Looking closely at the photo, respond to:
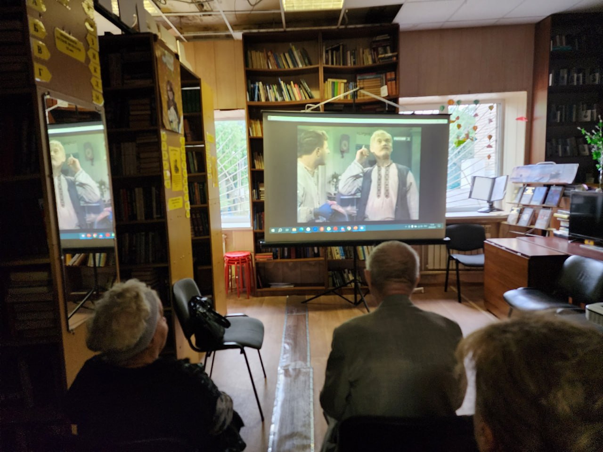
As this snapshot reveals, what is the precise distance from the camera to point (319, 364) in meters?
2.62

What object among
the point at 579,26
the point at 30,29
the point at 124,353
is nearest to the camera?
the point at 124,353

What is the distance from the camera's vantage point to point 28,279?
56.9 inches

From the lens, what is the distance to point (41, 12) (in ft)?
4.48

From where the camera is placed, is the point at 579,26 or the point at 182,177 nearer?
the point at 182,177

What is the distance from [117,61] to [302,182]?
1.60 meters

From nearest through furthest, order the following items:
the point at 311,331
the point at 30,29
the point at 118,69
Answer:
the point at 30,29
the point at 118,69
the point at 311,331

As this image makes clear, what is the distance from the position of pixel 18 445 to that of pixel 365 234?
2.53m

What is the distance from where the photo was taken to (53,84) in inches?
56.3

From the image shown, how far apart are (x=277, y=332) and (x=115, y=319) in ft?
7.53

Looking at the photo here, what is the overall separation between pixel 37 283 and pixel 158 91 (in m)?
1.39

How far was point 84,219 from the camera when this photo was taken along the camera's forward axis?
5.69ft

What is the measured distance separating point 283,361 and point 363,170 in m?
1.75

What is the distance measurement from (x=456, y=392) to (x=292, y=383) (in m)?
1.59

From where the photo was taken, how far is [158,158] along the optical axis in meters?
2.35

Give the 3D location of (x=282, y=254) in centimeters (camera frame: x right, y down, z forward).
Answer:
(-23, 34, 408)

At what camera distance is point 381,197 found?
2.94 meters

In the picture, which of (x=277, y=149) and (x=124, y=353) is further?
(x=277, y=149)

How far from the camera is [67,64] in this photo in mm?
1521

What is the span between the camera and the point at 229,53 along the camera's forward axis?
13.5 feet

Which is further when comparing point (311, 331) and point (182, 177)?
point (311, 331)

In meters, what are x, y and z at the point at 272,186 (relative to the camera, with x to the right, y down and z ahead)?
(-0.25, -0.34, 2.88)

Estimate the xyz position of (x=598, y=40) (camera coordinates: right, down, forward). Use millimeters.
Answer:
(3358, -2101, 3771)
